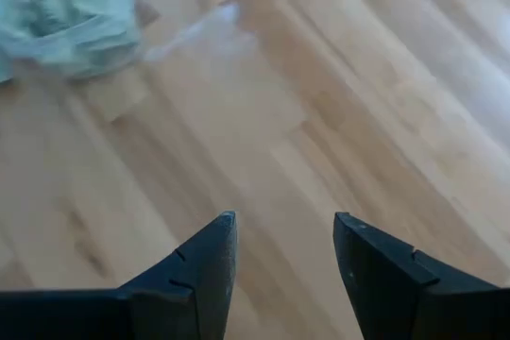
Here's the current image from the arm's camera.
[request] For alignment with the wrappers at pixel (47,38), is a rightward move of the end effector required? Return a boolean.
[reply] False
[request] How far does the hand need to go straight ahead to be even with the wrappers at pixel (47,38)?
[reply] ~4.8in.
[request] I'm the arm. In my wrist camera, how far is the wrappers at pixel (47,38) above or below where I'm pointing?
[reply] 2.6in up.
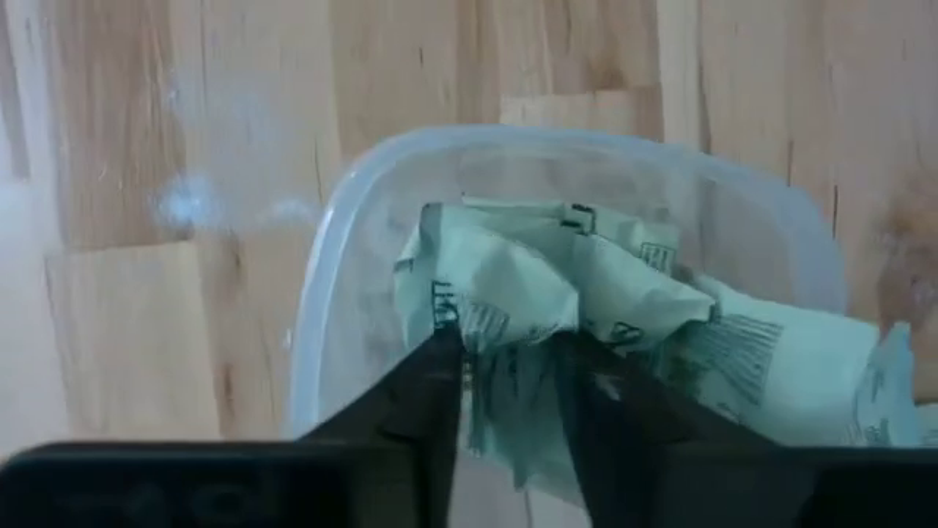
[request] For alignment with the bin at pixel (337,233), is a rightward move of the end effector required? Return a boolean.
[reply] False
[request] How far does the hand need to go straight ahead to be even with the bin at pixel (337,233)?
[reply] ~1.2in.
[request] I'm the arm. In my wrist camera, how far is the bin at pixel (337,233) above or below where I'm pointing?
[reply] 0.8in up.
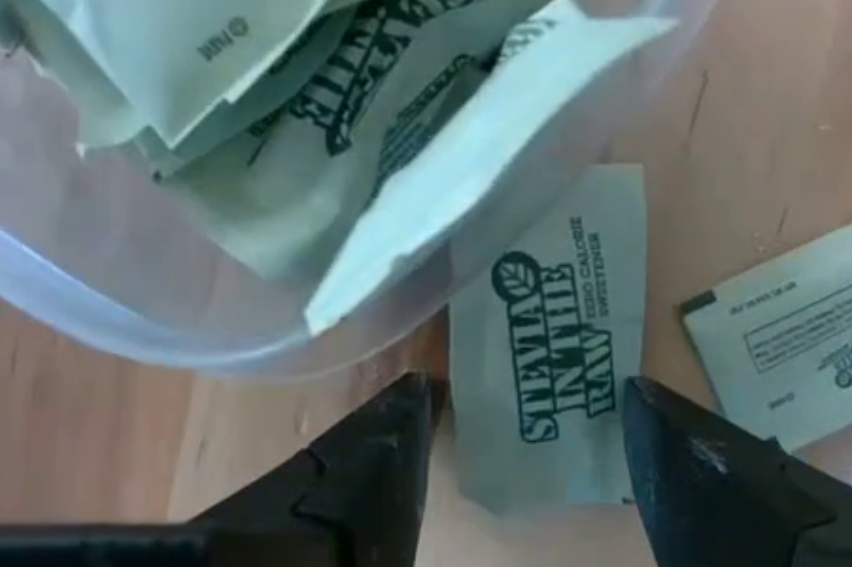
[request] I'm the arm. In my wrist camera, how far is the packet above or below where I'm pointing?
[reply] 0.5in up.
